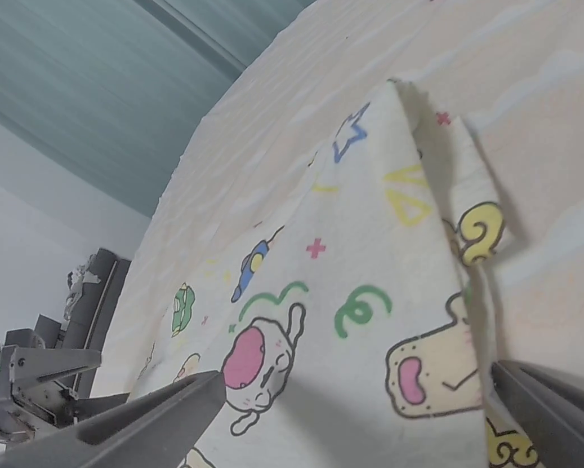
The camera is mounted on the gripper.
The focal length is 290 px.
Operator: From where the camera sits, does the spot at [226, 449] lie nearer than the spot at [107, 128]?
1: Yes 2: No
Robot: 1: Yes
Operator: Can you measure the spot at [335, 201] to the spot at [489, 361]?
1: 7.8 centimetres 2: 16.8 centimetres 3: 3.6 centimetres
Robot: 1: 7.8 centimetres
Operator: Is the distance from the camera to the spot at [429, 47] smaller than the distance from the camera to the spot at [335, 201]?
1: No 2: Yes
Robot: 1: No
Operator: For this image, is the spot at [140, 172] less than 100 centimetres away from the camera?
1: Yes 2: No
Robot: 2: No
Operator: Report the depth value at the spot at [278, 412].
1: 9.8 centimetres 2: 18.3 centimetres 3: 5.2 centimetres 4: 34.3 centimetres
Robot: 1: 9.8 centimetres
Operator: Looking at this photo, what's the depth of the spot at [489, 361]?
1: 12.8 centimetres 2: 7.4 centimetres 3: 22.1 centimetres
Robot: 2: 7.4 centimetres
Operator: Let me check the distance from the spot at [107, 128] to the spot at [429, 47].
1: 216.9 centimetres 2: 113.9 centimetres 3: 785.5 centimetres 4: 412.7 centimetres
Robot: 1: 216.9 centimetres
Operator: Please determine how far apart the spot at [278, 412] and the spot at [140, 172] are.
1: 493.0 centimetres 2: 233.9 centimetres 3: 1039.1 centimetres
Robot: 2: 233.9 centimetres
